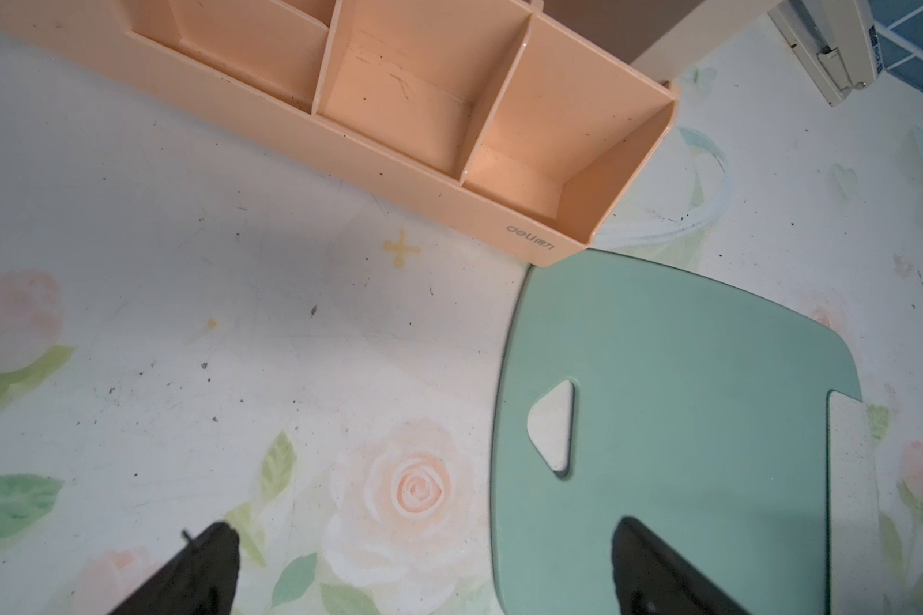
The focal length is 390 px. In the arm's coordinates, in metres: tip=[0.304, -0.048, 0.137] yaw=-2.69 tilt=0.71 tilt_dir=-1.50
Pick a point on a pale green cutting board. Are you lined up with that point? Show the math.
Pale green cutting board: at (703, 374)
Going straight down, the gripper lands at: (356, 435)
Gap right in the picture: about 0.259 m
Gap up in the picture: about 0.030 m
Picture right, in the arm's axes = (cos(yaw), sin(yaw)) = (cos(-2.69), sin(-2.69)) = (-0.900, -0.436)
Picture up, in the arm's axes = (-sin(yaw), cos(yaw)) = (0.436, -0.900)
Move = gap right * picture right + gap up * picture up = 0.259 * (-0.900, -0.436) + 0.030 * (0.436, -0.900) = (-0.220, -0.140) m
New position = tip + move = (0.304, -0.048) + (-0.220, -0.140) = (0.084, -0.188) m
Length of the move = sqrt((-0.220)^2 + (-0.140)^2) = 0.261 m
Lined up (within 0.02 m)? 0.261 >= 0.02, so no
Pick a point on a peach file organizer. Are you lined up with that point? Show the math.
Peach file organizer: at (361, 52)
Going straight down, the gripper lands at: (356, 435)
Gap right in the picture: about -0.009 m
Gap up in the picture: about 0.192 m
Picture right, in the arm's axes = (cos(yaw), sin(yaw)) = (cos(-2.69), sin(-2.69)) = (-0.900, -0.436)
Picture up, in the arm's axes = (-sin(yaw), cos(yaw)) = (0.436, -0.900)
Move = gap right * picture right + gap up * picture up = -0.009 * (-0.900, -0.436) + 0.192 * (0.436, -0.900) = (0.092, -0.169) m
New position = tip + move = (0.304, -0.048) + (0.092, -0.169) = (0.396, -0.217) m
Length of the move = sqrt(0.092^2 + (-0.169)^2) = 0.192 m
Lined up (within 0.02 m)? 0.192 >= 0.02, so no
